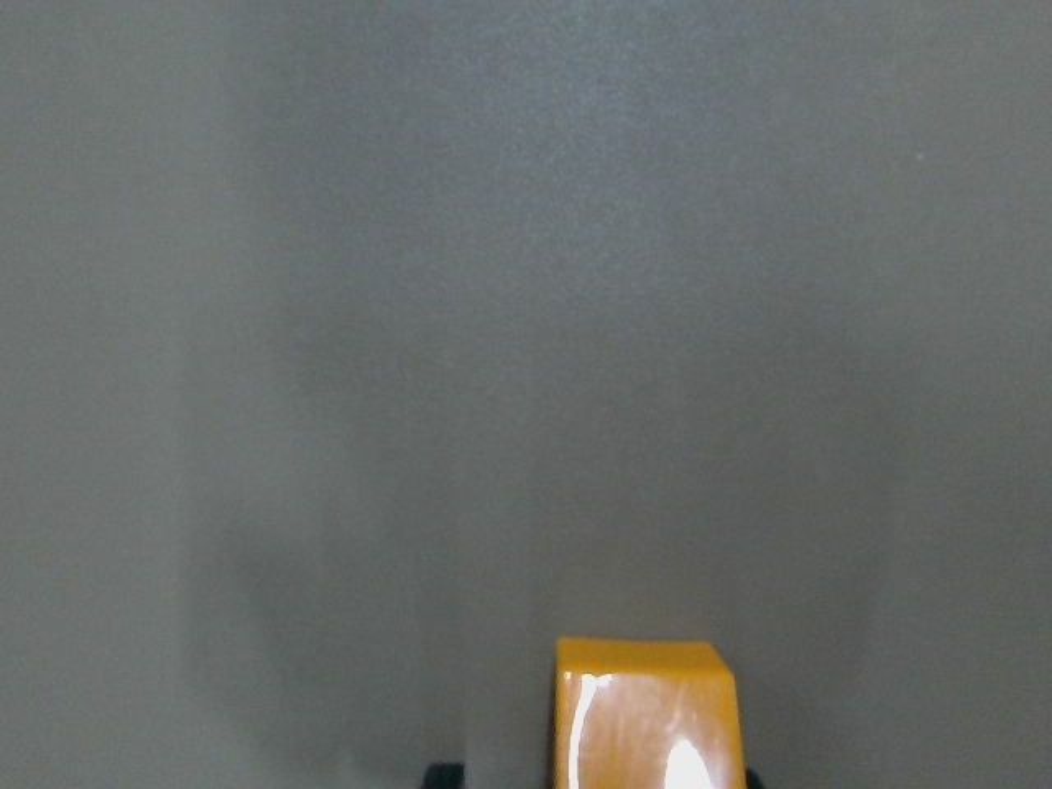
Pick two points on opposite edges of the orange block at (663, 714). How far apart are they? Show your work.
True size ≈ 3.2 cm
Endpoints: (556, 714), (737, 714)
Size in pixels = 737 - 556 = 181 px
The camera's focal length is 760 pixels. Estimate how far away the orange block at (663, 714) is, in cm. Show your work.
Depth = focal length · true size / size in pixels = 760 · 3.2 / 181 = 13.4 cm
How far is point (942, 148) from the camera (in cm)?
15.7
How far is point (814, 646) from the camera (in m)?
0.155
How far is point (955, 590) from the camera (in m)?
0.155
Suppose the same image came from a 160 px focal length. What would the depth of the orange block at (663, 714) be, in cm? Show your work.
Depth = focal length · true size / size in pixels = 160 · 3.2 / 181 = 2.8 cm
